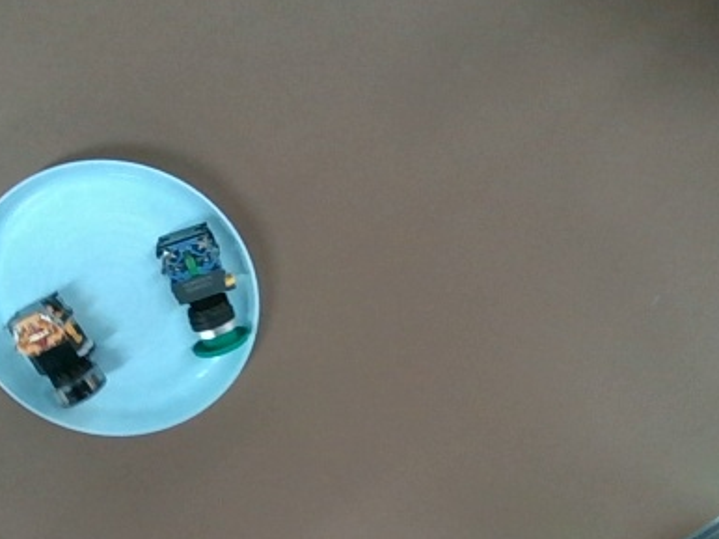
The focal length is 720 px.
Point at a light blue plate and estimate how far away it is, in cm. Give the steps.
Location: (75, 230)
Endpoints: (109, 161), (109, 435)
Span in pixels = 435 − 161 = 274 px
Physical span ≈ 18.3 cm
Distance = focal length × physical span / span in pixels = 720 × 18.3 / 274 = 48.1 cm
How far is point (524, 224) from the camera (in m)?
0.467
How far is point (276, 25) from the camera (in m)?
0.410
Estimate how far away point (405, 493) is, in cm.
54.6
